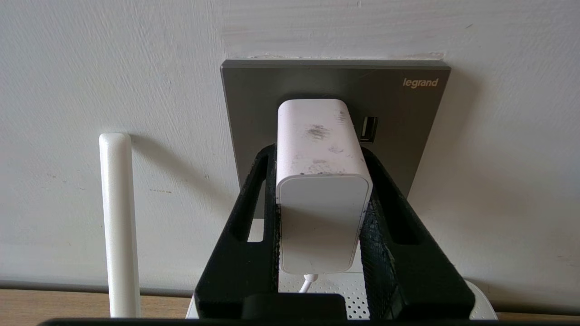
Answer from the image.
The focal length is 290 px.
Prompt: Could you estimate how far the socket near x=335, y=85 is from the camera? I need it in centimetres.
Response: 11.7 cm

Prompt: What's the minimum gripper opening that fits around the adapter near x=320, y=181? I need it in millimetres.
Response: 30 mm

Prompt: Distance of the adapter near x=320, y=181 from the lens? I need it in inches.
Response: 3.5 in

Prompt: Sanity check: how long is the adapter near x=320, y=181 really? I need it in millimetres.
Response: 70 mm

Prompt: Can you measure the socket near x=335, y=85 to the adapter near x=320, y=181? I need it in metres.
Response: 0.047 m

